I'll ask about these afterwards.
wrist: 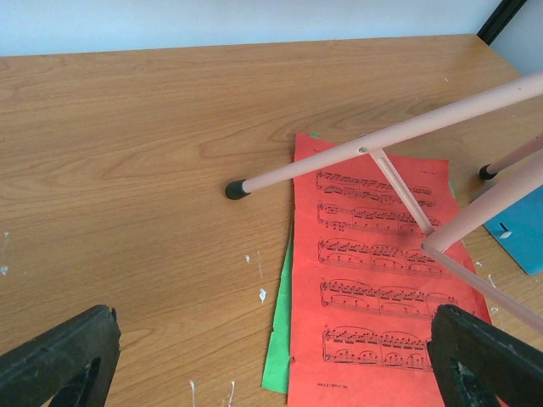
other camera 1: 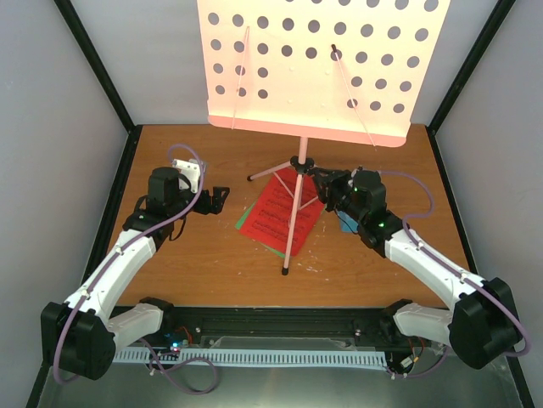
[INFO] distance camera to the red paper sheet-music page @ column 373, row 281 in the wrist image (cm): 33.9
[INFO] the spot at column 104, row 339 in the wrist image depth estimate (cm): 8.7
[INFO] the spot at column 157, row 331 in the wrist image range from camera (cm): 27.4
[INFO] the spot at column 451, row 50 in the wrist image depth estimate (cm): 65.9
